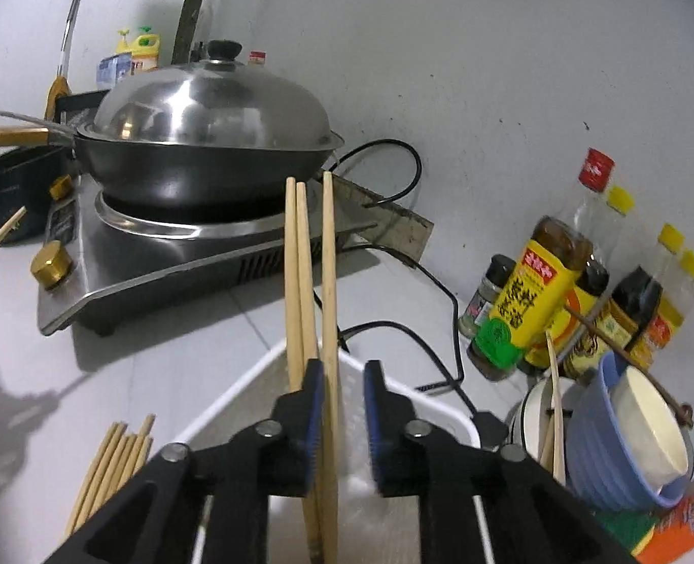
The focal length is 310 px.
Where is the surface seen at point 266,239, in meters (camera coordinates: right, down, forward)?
(-0.075, -0.040, 0.283)

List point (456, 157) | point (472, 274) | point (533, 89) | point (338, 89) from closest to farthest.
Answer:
point (533, 89) < point (456, 157) < point (472, 274) < point (338, 89)

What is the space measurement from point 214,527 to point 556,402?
0.910ft

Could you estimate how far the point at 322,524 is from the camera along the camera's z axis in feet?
0.310

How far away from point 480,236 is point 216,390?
0.376 meters

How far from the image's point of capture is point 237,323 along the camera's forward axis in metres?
0.298

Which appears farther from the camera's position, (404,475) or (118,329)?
(118,329)

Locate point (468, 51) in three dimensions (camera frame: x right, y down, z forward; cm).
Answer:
(17.0, -32.1, 32.0)

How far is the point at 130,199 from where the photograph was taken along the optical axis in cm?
23.1

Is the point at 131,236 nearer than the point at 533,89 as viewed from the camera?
Yes

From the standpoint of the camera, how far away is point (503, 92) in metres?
0.315

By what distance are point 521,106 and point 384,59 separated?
0.234 meters

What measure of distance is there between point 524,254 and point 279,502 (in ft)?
0.973

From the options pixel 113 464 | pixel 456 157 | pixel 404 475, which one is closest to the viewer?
pixel 404 475

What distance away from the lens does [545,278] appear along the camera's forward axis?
0.244 m

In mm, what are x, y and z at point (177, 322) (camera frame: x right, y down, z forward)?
(-168, 40, 274)

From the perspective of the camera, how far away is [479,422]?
224 millimetres

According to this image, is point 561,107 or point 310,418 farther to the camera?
point 561,107

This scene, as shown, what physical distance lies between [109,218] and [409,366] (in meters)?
0.345

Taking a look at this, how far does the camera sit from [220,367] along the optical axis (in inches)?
9.81

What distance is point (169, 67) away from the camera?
0.780 feet

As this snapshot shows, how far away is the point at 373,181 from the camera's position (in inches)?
19.56

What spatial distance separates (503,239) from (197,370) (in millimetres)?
395
